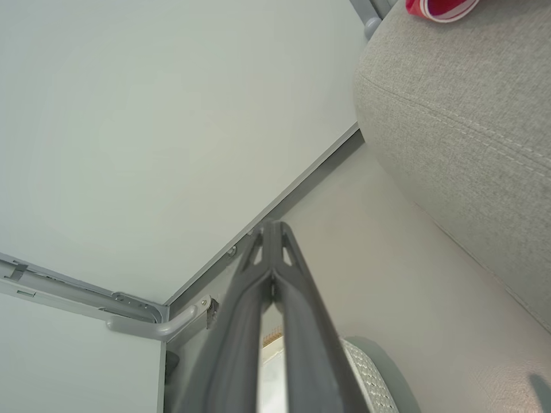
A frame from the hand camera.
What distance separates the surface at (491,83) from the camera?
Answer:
18.8 cm
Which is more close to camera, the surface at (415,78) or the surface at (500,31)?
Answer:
the surface at (500,31)
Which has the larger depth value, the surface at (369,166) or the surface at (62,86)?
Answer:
the surface at (369,166)
